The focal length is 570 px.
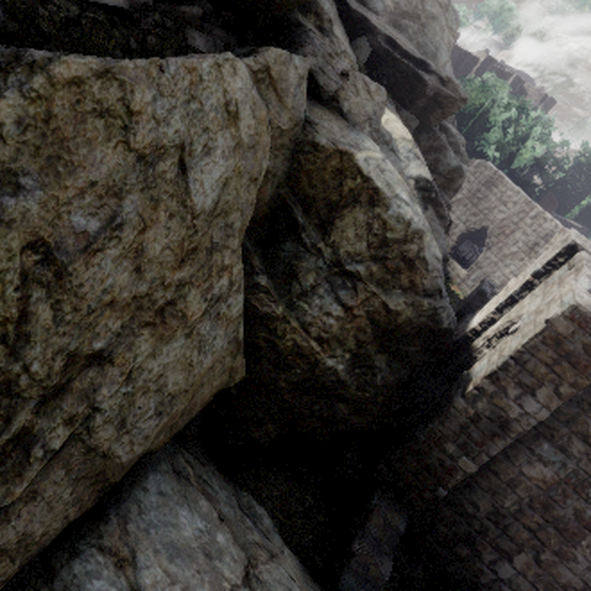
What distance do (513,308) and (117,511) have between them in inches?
459

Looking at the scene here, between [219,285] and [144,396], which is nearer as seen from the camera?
[144,396]

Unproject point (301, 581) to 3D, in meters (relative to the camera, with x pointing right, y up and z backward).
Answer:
(0.04, -5.01, -10.76)

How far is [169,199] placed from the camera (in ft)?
24.8

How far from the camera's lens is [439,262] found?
12.5 m

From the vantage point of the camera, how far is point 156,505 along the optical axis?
30.2 ft

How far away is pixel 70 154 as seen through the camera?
602cm

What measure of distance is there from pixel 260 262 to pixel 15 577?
6282mm

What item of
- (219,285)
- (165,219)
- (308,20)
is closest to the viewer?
(165,219)

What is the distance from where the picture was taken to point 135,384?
808cm

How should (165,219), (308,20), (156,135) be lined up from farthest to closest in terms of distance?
(308,20) > (165,219) > (156,135)

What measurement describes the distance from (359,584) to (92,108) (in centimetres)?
967

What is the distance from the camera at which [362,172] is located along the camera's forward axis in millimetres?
11332

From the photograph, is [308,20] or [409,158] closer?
[308,20]

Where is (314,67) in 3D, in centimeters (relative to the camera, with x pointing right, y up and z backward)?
(39, 522, -1270)

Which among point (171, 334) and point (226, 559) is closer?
point (171, 334)

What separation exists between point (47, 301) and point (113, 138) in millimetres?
2013

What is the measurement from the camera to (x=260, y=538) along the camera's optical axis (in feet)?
35.6

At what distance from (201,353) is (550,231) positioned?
29074mm

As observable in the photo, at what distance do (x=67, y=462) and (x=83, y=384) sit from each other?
1.10 metres

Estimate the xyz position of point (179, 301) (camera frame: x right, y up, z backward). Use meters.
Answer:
(-1.75, -0.07, -8.44)

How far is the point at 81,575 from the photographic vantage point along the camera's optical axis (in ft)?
26.2

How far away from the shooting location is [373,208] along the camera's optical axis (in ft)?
38.2
